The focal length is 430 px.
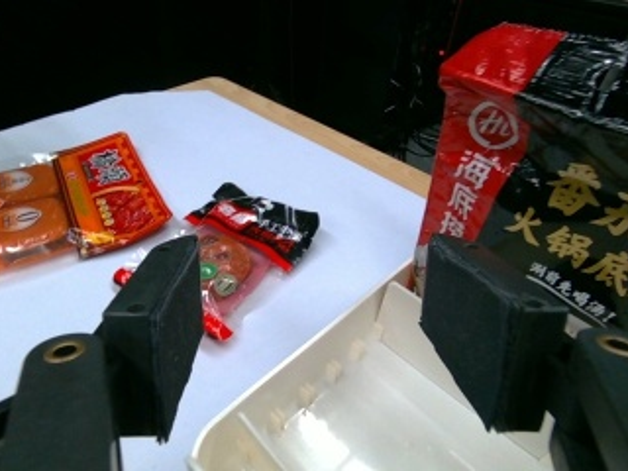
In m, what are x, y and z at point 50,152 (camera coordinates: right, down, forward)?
(-0.311, -0.098, 0.476)

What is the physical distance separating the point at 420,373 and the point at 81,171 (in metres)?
0.383

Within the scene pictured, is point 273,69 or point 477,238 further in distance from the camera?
point 273,69

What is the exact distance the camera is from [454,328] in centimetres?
9.0

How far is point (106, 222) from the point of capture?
37.8cm

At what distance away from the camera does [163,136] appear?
0.523 m

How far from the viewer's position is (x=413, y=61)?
181.5cm

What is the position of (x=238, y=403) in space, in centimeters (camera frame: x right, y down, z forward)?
(-3.9, 8.6, 21.5)

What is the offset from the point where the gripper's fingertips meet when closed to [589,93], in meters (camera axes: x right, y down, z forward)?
(0.108, -0.062, 0.063)

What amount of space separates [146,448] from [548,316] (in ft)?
0.813

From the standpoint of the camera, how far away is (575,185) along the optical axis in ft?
0.659

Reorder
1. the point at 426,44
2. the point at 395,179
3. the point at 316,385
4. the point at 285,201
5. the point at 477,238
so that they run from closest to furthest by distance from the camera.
the point at 477,238 < the point at 316,385 < the point at 285,201 < the point at 395,179 < the point at 426,44

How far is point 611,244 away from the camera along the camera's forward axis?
0.194 m

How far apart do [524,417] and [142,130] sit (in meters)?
0.547

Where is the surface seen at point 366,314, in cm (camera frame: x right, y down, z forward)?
(3.4, 5.3, 28.9)

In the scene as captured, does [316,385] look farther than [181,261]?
Yes

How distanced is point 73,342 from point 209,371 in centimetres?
23.7

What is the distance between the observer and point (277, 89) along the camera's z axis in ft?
5.330

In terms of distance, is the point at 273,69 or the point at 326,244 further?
the point at 273,69

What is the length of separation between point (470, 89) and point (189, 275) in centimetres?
18.4

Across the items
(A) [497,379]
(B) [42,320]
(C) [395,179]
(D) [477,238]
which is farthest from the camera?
(C) [395,179]

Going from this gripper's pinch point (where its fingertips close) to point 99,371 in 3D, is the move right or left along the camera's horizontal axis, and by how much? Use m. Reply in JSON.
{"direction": "left", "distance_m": 0.030}

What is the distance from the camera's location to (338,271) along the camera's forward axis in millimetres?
370

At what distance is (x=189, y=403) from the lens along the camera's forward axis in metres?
0.268

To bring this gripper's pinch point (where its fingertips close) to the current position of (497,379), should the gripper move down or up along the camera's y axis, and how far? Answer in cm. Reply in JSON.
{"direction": "down", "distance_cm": 1.8}

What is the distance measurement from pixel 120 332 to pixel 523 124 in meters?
0.203

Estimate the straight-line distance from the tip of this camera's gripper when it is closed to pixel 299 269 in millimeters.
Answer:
257
